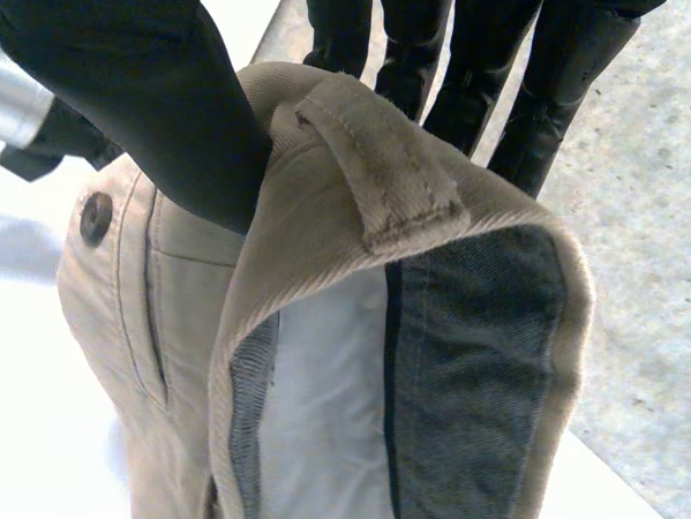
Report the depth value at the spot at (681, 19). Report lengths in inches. 23.9 inches.
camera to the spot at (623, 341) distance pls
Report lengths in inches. 26.4 inches.
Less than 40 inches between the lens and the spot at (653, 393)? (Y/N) Y.
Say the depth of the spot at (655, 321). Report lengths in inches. 25.5 inches.
